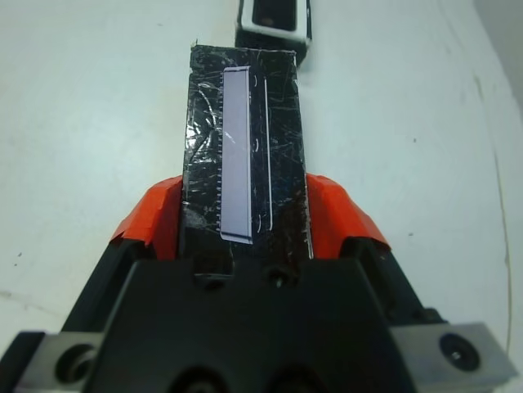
A gripper closing on the box @ (246, 210) needs an opening of about 5.7 cm.
